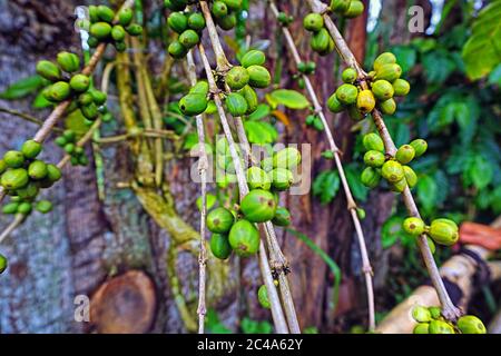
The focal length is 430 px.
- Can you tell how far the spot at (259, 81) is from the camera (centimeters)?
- 20.3 cm, roughly.
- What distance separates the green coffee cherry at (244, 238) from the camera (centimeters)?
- Close to 16.1 cm.
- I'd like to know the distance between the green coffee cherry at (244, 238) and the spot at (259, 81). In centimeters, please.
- 8.0 cm or so.
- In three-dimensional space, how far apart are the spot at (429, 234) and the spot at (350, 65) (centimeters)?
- Somewhere around 9.6 cm.
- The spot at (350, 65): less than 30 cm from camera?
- yes
